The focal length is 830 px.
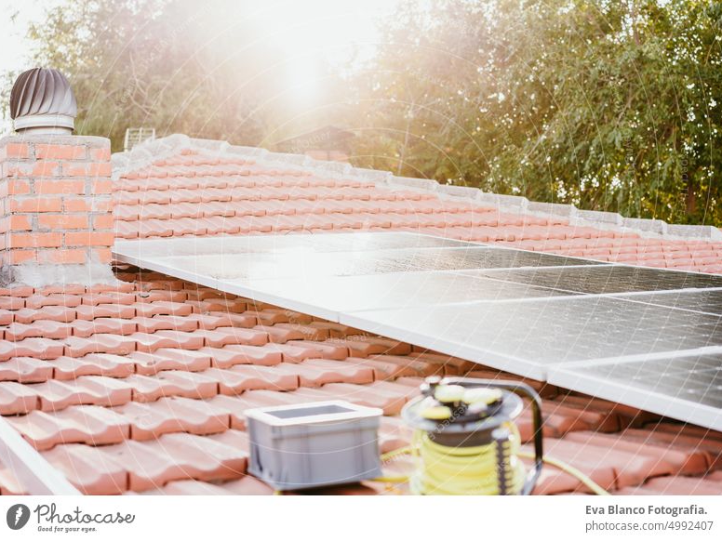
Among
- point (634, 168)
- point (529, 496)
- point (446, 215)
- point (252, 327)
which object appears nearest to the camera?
point (529, 496)

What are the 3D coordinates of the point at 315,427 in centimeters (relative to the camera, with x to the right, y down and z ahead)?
(-12, 40, 211)

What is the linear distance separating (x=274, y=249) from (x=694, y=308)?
261 centimetres

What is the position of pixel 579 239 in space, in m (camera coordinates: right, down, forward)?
(2.02, -0.29, 7.65)

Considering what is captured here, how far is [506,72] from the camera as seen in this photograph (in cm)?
1602

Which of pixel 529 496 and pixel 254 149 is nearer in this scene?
pixel 529 496

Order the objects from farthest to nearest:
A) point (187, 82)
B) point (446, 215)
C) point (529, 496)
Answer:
1. point (187, 82)
2. point (446, 215)
3. point (529, 496)

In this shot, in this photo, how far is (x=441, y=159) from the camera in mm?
18096

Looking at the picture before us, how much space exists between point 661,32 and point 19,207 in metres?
14.3

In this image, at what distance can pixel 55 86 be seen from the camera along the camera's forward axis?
4.94m

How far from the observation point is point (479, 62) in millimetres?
16862

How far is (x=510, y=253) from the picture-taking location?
5528 millimetres

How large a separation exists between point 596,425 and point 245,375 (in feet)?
4.18

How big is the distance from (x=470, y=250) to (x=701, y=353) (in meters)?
3.05

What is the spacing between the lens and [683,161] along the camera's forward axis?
585 inches

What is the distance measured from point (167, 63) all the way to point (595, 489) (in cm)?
1866

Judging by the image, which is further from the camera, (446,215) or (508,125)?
(508,125)

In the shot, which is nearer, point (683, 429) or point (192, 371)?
point (683, 429)

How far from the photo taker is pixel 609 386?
212 cm

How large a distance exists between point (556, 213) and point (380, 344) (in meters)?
5.48

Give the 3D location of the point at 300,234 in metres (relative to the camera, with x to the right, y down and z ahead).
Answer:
(-0.44, -0.26, 5.99)

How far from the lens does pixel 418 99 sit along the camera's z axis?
44.0 feet

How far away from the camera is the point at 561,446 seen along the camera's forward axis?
8.03 feet
